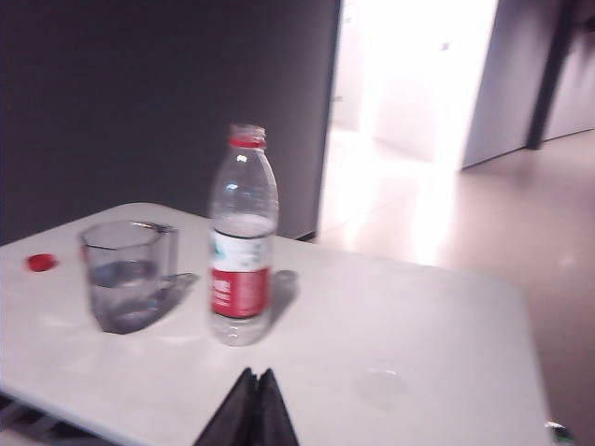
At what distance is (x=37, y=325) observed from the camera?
1.514ft

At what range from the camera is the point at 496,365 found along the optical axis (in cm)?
45.5

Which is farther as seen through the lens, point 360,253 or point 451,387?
point 360,253

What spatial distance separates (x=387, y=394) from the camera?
40.1 cm

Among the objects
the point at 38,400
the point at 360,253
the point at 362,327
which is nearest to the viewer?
the point at 38,400

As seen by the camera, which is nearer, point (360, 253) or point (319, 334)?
point (319, 334)

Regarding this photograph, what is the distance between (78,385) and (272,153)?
1940mm

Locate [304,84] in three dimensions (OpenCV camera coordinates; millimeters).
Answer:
(41, -763, 2344)

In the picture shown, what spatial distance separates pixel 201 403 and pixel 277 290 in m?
0.219

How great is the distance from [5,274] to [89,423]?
1.030 feet

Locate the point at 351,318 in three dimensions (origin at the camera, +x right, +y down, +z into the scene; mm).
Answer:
(67, 117, 522)

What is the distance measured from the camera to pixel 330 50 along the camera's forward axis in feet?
8.111

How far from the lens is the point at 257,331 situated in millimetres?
455

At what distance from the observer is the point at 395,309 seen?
0.549 metres

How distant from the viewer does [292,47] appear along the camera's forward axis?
2.144m

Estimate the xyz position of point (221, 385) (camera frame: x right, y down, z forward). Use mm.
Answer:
(-70, 150, 396)

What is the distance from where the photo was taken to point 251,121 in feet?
6.601

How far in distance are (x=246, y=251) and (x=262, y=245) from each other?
16mm

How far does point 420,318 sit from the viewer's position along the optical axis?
0.533m

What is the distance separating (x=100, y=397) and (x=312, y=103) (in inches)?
89.81

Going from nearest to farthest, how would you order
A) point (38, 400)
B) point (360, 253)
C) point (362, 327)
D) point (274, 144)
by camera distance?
point (38, 400) → point (362, 327) → point (360, 253) → point (274, 144)

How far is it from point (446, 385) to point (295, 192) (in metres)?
2.207

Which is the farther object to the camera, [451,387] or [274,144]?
[274,144]
